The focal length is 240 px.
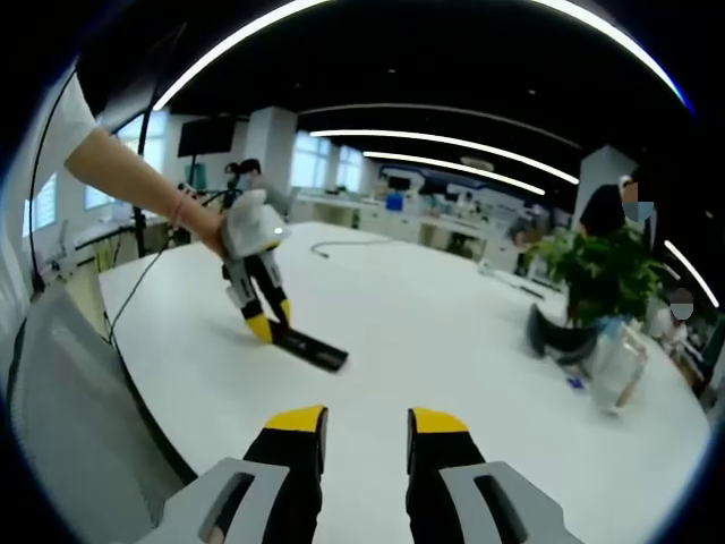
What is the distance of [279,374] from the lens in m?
0.278

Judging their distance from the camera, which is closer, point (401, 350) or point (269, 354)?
point (269, 354)

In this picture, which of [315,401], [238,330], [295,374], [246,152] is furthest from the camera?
[246,152]

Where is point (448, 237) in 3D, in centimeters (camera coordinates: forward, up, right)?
(442.3, 106.4, 165.7)

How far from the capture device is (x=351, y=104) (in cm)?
291.5

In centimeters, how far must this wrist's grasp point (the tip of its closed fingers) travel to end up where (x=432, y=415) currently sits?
3.9

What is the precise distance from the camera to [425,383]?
30.0 centimetres

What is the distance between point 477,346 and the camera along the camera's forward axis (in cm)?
39.7

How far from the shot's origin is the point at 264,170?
125.15 inches

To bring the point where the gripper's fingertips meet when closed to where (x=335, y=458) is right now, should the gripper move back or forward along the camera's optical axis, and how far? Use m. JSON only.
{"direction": "forward", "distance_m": 0.059}

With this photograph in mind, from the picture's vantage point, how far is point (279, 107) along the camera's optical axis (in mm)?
2790

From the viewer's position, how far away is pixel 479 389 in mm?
295

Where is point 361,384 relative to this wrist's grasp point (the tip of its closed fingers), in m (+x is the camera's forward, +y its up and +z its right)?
(0.159, -0.062, -0.013)

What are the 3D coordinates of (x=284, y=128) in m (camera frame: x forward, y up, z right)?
(3.120, 2.683, -1.295)

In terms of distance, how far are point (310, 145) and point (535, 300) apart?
5119 mm

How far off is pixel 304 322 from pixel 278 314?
0.175 ft

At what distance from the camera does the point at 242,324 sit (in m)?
0.358

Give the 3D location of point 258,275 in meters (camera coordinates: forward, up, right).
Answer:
(0.338, 0.024, -0.159)

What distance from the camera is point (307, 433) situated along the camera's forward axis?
7.6cm

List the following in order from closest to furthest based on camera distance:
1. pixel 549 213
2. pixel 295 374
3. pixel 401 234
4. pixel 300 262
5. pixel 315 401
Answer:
pixel 315 401
pixel 295 374
pixel 300 262
pixel 401 234
pixel 549 213

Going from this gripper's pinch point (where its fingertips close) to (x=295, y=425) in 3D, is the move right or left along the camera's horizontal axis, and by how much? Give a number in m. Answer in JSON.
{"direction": "left", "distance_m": 0.038}

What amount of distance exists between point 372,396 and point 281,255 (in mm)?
565

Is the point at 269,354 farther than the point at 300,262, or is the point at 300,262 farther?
the point at 300,262

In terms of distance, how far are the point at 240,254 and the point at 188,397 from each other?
18.8 centimetres

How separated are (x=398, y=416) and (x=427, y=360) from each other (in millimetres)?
123

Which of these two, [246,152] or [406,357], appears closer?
[406,357]

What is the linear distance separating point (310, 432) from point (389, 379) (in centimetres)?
23.9
